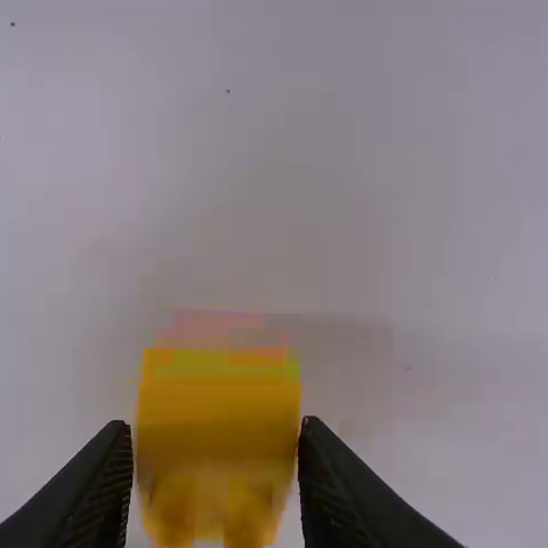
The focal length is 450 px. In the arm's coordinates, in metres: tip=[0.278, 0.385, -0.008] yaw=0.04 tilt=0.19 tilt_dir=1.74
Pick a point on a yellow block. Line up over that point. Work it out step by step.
Yellow block: at (219, 405)
Going straight down, the gripper lands at: (214, 443)
Offset right in the image ≈ 0.000 m
Offset up in the image ≈ 0.010 m
Image right, in the arm's axes = (cos(yaw), sin(yaw)) = (cos(0.04), sin(0.04)) = (0.999, 0.040)
Image up, in the arm's axes = (-sin(yaw), cos(yaw)) = (-0.040, 0.999)
Move = offset right × image right + offset up × image up = 0.000 × (0.999, 0.040) + 0.010 × (-0.040, 0.999) = (0.000, 0.010) m
New position = tip + move = (0.278, 0.385) + (0.000, 0.010) = (0.278, 0.395) m
Length of the move = √(0.000² + 0.010²) = 0.010 m
Already lined up (within 0.02 m)? 0.010 < 0.02, so yes
